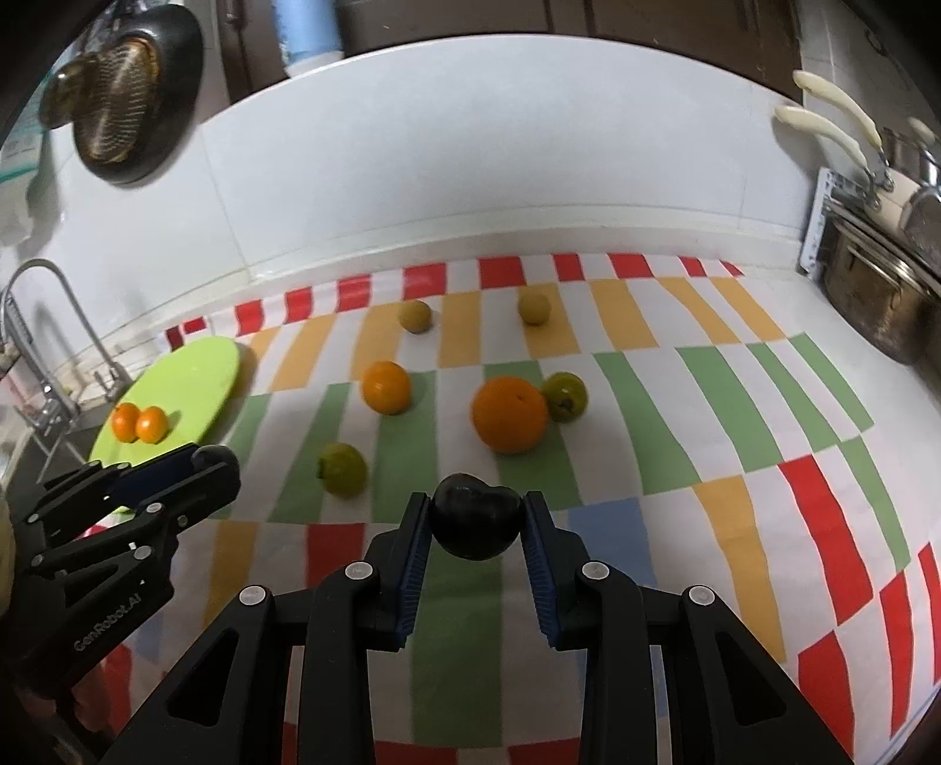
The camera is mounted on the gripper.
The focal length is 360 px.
With view-space z negative in front of the camera, would the dark fruit seen at column 475, row 519 or the orange seen at column 507, row 407 have a z of smaller magnitude? Answer the dark fruit seen at column 475, row 519 or the orange seen at column 507, row 407. -> The dark fruit
Using a heat-style depth colormap where near is light and far is dark, would the dark fruit seen at column 475, row 519 or the orange seen at column 507, row 407 be the darker patch? Answer the orange seen at column 507, row 407 or the dark fruit seen at column 475, row 519. -> The orange
